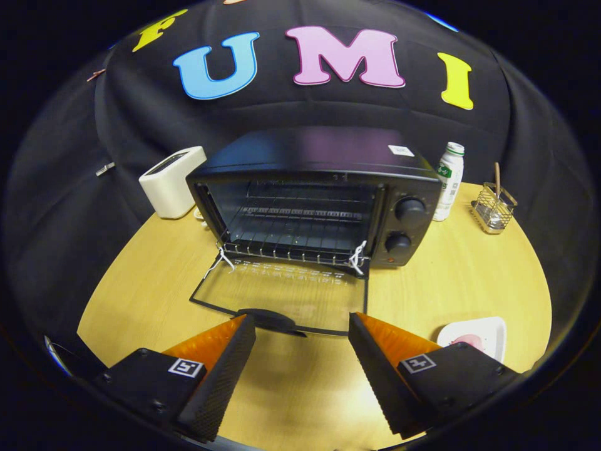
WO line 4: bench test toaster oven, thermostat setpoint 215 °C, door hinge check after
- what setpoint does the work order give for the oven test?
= 215 °C
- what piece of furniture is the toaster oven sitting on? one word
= Table
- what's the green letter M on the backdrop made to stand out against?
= M is pink, not green; backdrop is black
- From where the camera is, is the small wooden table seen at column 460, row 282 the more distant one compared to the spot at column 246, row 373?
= Yes
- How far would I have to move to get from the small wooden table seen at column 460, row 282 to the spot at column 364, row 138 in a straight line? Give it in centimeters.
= 33.1
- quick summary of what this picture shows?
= A two-fingered gripper faces a black toaster oven with its door open on a light wood table, with colourful letters on a black cloth behind it.
